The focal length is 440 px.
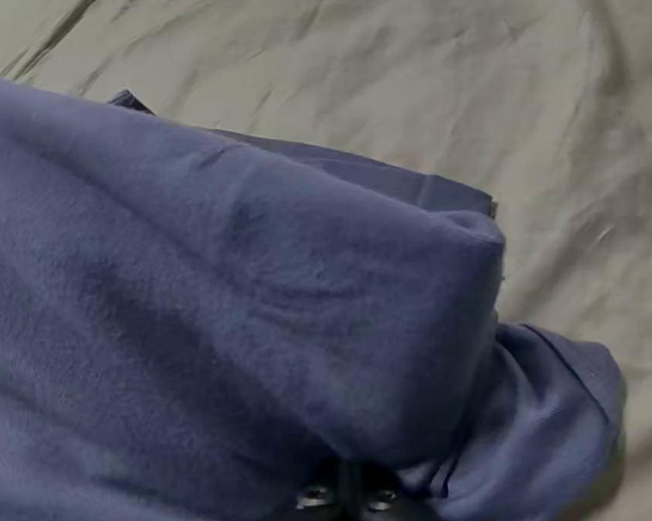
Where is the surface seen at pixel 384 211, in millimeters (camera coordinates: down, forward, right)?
(-8, 71, 10)

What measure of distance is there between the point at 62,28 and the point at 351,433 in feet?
1.139

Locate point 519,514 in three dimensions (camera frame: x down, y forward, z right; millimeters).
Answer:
(55, 77, 41)

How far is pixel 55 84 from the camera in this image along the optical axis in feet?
0.723

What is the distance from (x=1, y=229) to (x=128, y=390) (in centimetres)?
5.0

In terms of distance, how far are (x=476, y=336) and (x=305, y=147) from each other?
95 mm

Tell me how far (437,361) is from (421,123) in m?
0.094

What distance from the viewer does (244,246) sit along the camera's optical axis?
78mm

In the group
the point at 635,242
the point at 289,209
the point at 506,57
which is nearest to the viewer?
the point at 289,209

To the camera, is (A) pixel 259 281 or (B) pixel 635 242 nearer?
(A) pixel 259 281

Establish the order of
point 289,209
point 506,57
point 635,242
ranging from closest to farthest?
point 289,209 < point 635,242 < point 506,57

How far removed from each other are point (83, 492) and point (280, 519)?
1.96 inches

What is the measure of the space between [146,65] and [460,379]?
0.209m

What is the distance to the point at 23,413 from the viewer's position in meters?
0.088

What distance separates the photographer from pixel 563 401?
0.082 m

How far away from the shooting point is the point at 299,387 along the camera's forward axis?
0.082m

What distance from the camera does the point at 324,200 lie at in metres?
0.073

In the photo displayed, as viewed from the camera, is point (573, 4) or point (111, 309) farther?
point (573, 4)

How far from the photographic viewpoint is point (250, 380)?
0.084 metres

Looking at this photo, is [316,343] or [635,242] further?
[635,242]

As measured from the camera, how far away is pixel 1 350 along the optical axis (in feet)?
0.284

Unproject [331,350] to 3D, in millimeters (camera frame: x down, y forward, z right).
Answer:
(17, 81, 1)

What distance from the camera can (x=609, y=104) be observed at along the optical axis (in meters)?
0.131
